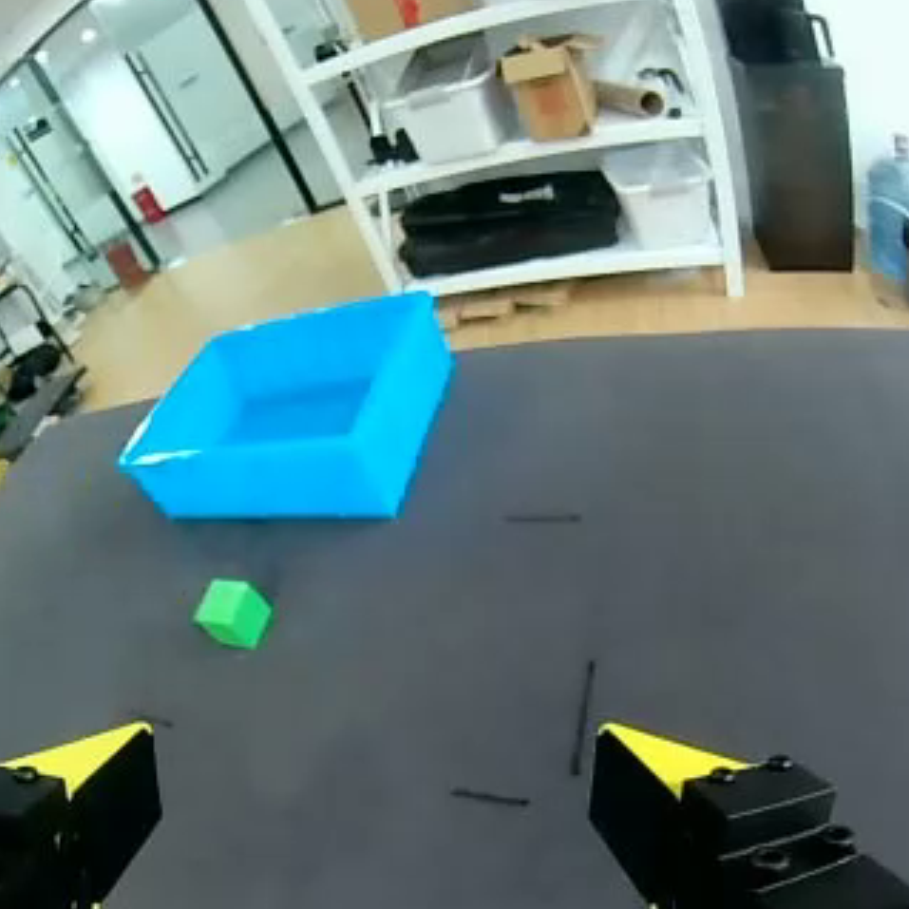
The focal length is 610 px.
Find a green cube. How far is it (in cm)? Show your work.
Pixel: (235, 611)
Edges: (203, 597), (267, 629)
Apparent size = sqrt((267 - 203)^2 + (629 - 597)^2) = 72 px
Physical size: about 4.5 cm
Distance from the camera = focal length * physical size / apparent size = 610 * 4.5 / 72 = 38.1 cm
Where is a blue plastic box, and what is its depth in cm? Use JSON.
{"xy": [297, 417], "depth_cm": 51.2}
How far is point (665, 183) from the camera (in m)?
1.39
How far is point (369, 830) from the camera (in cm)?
26.1
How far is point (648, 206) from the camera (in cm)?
143.8
